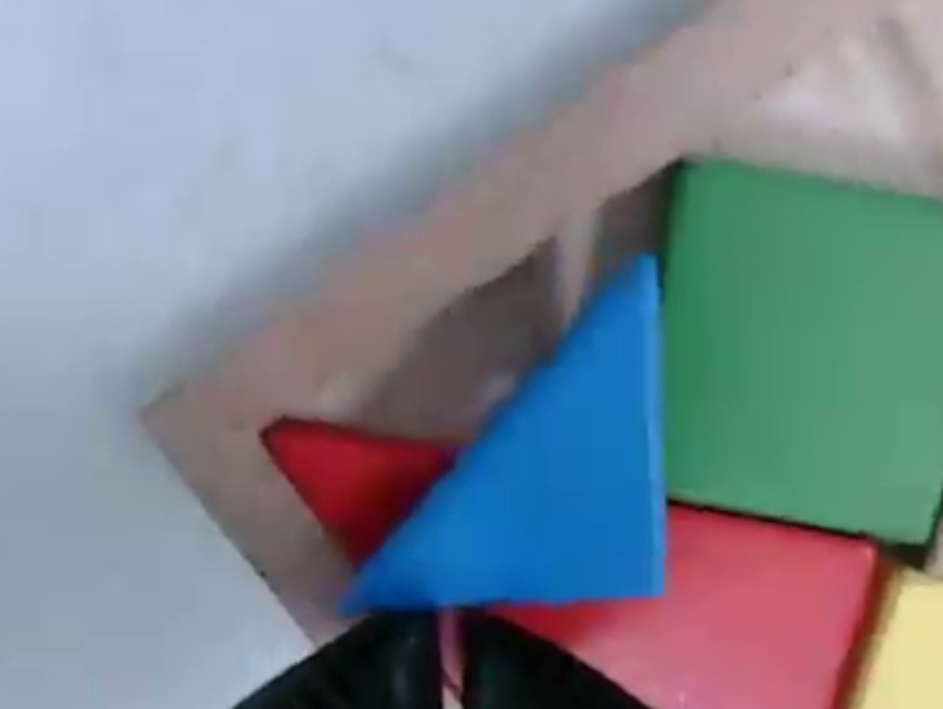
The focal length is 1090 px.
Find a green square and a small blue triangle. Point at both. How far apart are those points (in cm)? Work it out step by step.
Green square: at (835, 308), depth: about 10.9 cm
Small blue triangle: at (545, 514), depth: about 11.2 cm
Offset in the image plane: about 3.5 cm
Depth offset = 11.2 - 10.9 = 0.3 cm
Straight-line distance = sqrt(offset in the image plane^2 + depth offset^2) = sqrt(3.5^2 + 0.3^2) = 3.5 cm
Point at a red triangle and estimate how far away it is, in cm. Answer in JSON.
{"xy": [743, 654], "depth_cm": 12.1}
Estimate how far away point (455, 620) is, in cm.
12.5
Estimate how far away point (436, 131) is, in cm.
11.3
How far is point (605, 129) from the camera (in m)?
0.11
